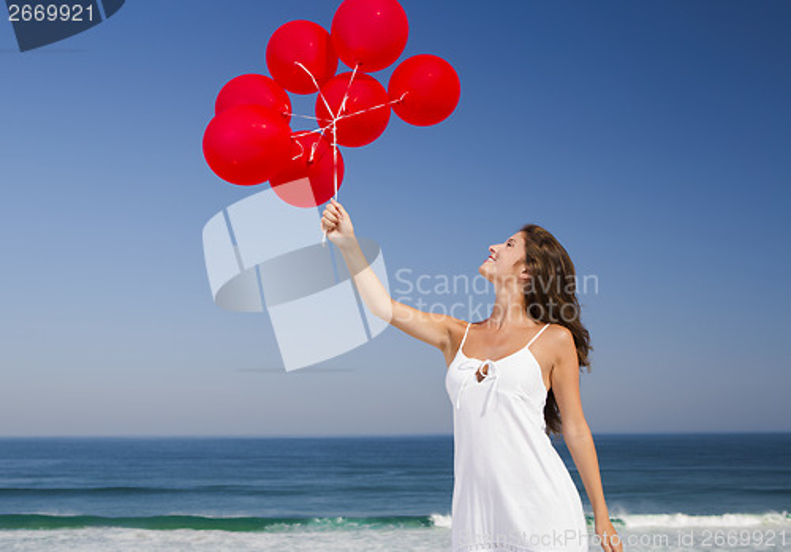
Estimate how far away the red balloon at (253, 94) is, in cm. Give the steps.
Edge pixels: (215, 100), (292, 109)
True span ≈ 32.5 cm
Span in the image = sqrt((292 - 215)^2 + (109 - 100)^2) = 78 px
Focal length ≈ 700 px
Depth = focal length * true span / span in the image = 700 * 32.5 / 78 = 291.7 cm
